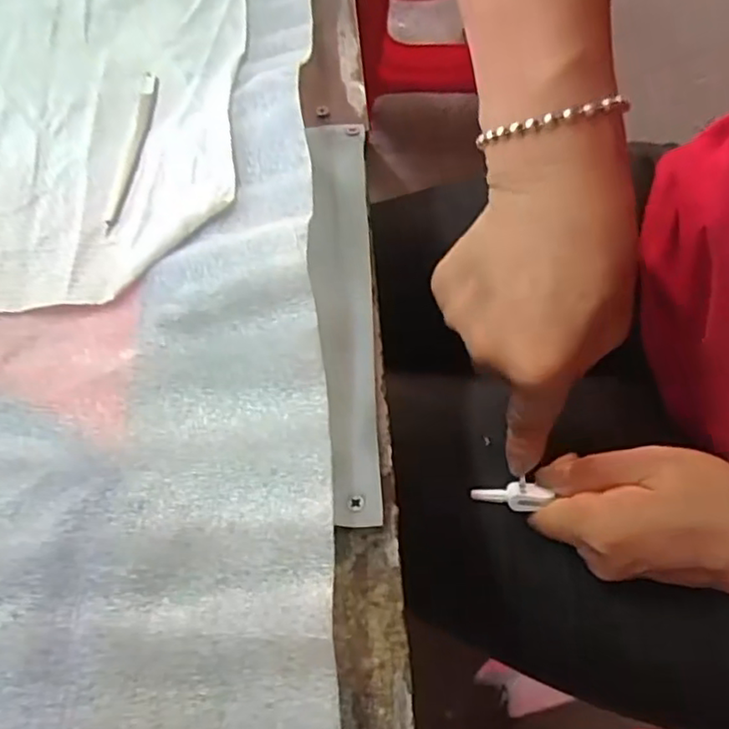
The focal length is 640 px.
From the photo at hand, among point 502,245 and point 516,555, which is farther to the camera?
point 516,555

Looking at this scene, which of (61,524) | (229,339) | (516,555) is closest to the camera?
(61,524)

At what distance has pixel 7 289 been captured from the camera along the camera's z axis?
275 mm

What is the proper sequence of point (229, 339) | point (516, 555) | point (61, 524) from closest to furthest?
point (61, 524) → point (229, 339) → point (516, 555)

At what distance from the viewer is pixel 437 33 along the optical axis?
1593 millimetres

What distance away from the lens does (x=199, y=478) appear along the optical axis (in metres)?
0.226

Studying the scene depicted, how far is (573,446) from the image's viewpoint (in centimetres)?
39.2

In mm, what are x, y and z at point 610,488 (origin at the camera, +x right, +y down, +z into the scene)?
(118, 60, 308)

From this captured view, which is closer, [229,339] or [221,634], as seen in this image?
[221,634]

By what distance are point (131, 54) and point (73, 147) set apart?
0.076 metres

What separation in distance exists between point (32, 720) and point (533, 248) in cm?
23.8

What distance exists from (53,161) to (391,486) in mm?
228

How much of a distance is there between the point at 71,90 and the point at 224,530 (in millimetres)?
251

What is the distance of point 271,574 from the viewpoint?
20.8 centimetres

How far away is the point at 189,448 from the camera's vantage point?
0.231 meters

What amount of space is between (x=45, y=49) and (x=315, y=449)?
284 mm

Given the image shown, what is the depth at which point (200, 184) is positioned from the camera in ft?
0.953

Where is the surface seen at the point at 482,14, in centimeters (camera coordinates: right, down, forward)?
(4.5, -13.4, 24.5)

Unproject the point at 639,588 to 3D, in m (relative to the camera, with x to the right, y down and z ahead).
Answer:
(0.137, 0.112, 0.320)

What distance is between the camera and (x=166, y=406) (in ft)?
0.791

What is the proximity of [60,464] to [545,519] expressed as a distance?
22.5 centimetres

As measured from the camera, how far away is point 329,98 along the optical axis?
13.26 inches

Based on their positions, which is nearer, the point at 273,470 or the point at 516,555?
the point at 273,470
